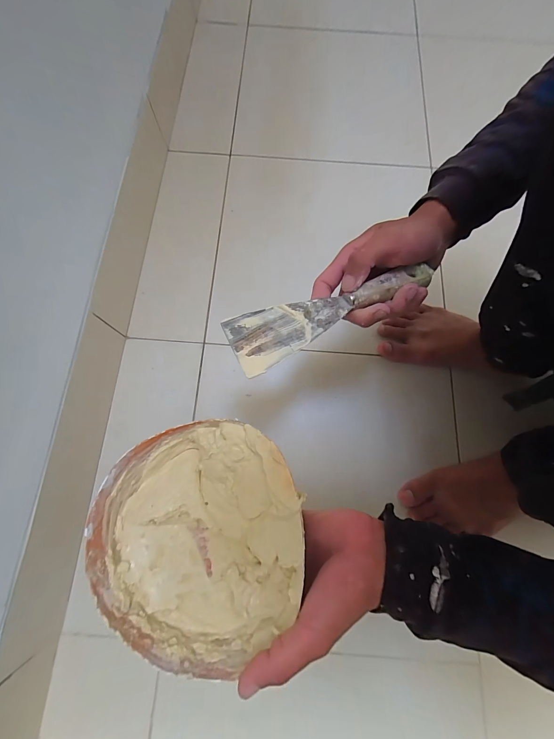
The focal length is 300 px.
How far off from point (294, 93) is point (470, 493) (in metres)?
1.137

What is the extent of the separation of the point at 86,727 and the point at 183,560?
0.312 meters

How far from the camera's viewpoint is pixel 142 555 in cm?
26.2

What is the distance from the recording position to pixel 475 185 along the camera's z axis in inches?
10.98

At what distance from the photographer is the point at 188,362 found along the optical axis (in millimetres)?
484

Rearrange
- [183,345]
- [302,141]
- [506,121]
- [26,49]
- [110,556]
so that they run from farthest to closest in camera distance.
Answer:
[302,141] > [26,49] > [183,345] > [506,121] > [110,556]

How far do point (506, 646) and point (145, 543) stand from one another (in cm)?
28.2

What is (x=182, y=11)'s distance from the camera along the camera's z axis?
0.735 meters

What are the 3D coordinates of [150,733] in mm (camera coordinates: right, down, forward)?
(-155, 445, 374)

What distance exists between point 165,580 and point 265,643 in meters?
0.095

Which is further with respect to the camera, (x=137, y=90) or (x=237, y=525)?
(x=137, y=90)

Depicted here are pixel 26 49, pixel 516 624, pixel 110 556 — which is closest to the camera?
pixel 516 624

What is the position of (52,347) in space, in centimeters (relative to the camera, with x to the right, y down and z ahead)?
(-53.6, -5.3, 70.5)

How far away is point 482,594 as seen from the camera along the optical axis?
0.225 metres

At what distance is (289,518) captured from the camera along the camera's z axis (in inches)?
9.42

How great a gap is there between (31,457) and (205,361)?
1.531 feet

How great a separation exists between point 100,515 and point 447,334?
495mm

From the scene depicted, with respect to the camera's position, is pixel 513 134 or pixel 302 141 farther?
pixel 302 141

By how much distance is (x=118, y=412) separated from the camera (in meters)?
0.460

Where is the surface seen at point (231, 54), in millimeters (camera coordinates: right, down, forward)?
(-121, -839, 777)

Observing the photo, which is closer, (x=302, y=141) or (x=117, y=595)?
(x=117, y=595)

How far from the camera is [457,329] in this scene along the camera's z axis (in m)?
0.463

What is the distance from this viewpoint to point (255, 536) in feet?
0.833
